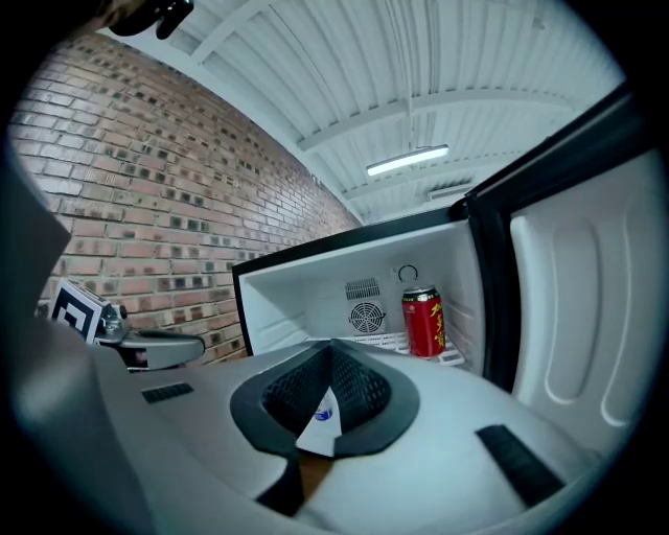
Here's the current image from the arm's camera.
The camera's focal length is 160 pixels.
**Question:** Which is at less depth: the point at (373, 139) or the point at (469, 201)?
**Answer:** The point at (469, 201) is in front.

**Question:** The point at (333, 228) closer than the point at (427, 173)?
**Answer:** yes

**Question:** Is the point at (444, 309) further away from the camera than the point at (324, 232)?
**Answer:** no

**Question:** In this picture, how far from the camera is the point at (329, 189)? No need to be exact.
**Answer:** That's 2.1 m.

